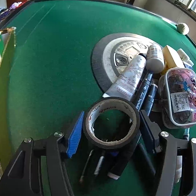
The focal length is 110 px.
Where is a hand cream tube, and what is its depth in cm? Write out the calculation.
Position in the image: (130, 76)
Opposite edges: (120, 74), (137, 87)
Span in the image = sqrt((137 - 120)**2 + (87 - 74)**2) = 21 px
True span ~ 3.5 cm
Depth = focal length * true span / span in the image = 110 * 3.5 / 21 = 18.3 cm
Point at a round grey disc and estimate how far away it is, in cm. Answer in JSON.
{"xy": [108, 53], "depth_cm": 20.1}
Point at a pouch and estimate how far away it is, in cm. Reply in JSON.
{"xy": [183, 94], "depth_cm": 13.4}
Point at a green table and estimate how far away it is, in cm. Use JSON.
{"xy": [52, 71], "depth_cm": 15.2}
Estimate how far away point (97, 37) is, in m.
0.223
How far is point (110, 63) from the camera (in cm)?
18.8
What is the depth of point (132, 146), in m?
0.102
